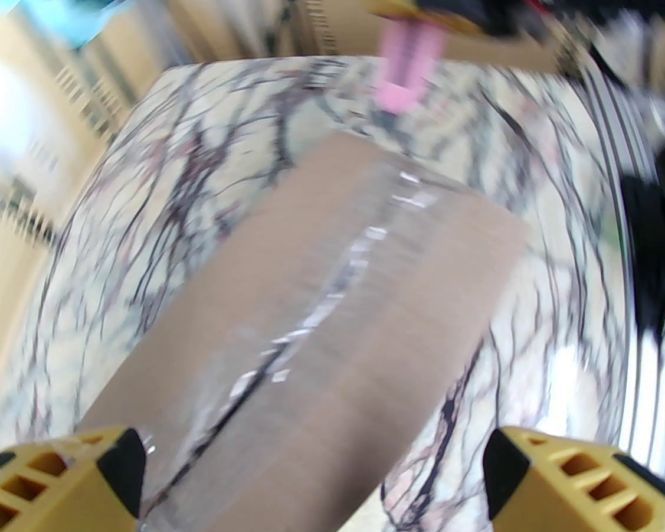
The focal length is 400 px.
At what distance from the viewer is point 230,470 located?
0.474 feet

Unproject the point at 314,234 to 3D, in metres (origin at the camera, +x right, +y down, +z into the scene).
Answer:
(-0.008, -0.015, 0.187)

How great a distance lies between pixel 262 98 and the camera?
0.504m

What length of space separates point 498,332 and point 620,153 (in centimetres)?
30.2

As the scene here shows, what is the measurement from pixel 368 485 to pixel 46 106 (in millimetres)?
600

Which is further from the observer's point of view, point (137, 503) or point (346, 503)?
point (346, 503)

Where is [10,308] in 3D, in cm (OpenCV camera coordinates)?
(-45.7, 6.3, 41.1)

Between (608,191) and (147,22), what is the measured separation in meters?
0.759

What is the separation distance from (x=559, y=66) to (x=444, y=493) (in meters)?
0.590

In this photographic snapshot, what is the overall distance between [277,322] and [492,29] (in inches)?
7.36

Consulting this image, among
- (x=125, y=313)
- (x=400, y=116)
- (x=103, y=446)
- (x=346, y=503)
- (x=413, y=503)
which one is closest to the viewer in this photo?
(x=103, y=446)

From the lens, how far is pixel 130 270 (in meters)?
0.410

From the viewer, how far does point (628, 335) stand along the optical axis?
284 millimetres

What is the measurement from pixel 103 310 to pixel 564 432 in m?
0.484

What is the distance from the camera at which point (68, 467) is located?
0.209ft

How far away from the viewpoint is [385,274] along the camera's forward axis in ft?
0.568

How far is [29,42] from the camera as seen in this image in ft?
1.122

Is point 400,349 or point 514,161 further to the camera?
point 514,161

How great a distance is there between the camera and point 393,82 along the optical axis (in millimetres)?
196

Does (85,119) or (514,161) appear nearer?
(514,161)

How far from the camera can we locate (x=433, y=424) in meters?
0.291

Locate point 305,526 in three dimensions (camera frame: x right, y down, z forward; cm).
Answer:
(-1.0, 10.7, 13.4)

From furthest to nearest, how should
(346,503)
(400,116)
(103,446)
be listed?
1. (400,116)
2. (346,503)
3. (103,446)
